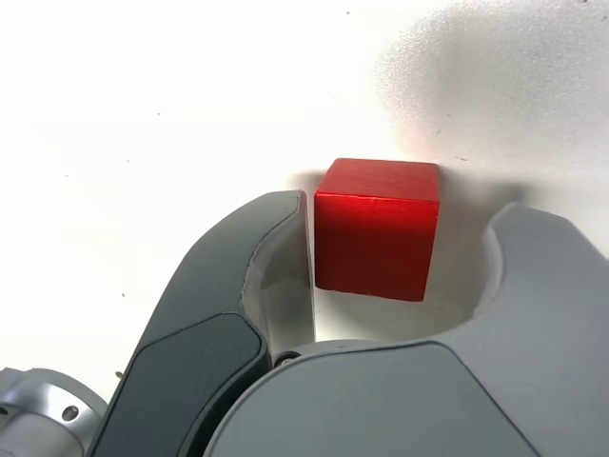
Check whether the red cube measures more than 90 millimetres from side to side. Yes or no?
No.
